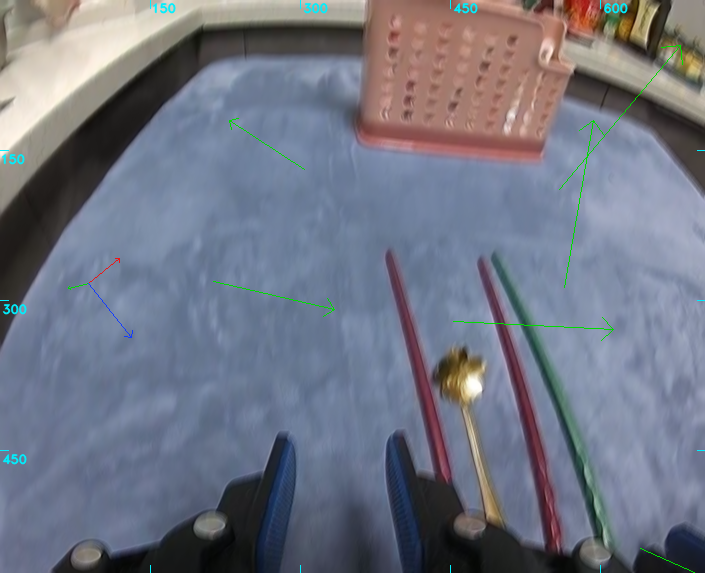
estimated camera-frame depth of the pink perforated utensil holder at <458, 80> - 31.5 cm
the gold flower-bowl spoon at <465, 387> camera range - 20.2 cm
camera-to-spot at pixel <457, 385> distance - 20.3 cm
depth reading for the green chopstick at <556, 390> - 21.1 cm
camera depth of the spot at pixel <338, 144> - 36.1 cm
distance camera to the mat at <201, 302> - 23.8 cm
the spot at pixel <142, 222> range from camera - 28.3 cm
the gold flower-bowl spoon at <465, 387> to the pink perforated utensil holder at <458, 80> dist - 25.3 cm
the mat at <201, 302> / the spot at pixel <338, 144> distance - 19.9 cm
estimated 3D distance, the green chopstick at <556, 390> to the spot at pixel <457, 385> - 6.3 cm
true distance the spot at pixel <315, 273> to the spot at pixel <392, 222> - 7.3 cm
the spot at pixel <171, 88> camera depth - 58.1 cm
